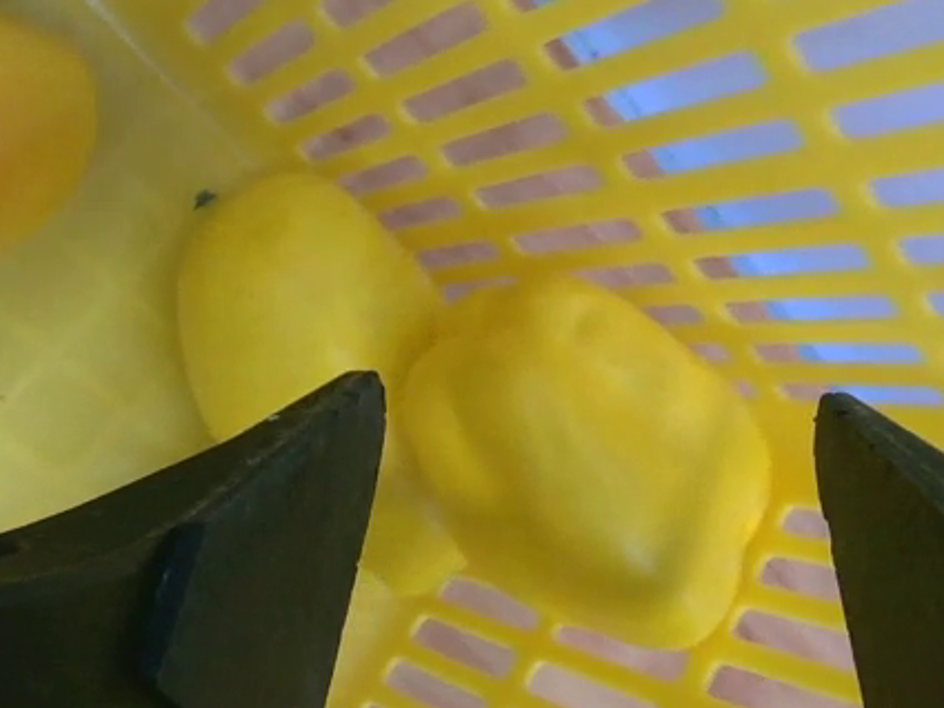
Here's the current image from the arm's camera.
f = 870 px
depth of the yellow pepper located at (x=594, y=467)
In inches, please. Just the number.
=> 7.0
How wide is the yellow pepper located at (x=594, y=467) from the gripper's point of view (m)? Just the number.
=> 0.086
